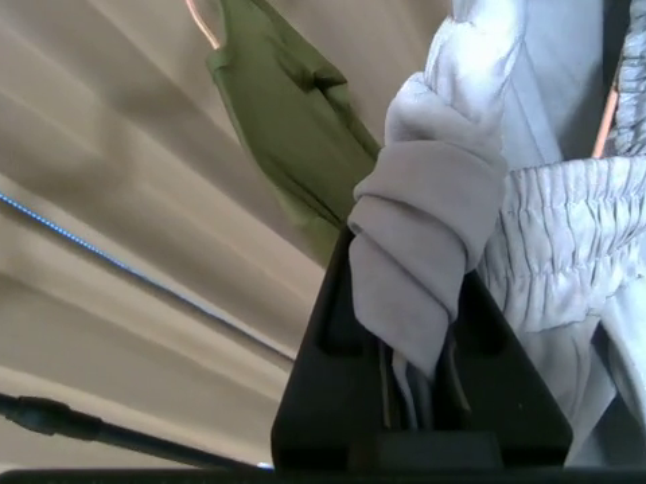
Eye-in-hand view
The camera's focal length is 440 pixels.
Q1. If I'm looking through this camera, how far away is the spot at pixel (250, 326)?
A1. Roughly 94.0cm.

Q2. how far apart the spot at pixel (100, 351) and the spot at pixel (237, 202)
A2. Roughly 33.5cm.

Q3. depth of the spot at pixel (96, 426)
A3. Roughly 53.8cm.

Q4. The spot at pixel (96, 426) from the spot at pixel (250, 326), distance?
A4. Roughly 42.1cm.

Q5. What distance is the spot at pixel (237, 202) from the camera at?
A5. Roughly 80.6cm.

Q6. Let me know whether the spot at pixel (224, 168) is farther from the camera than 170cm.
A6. No.

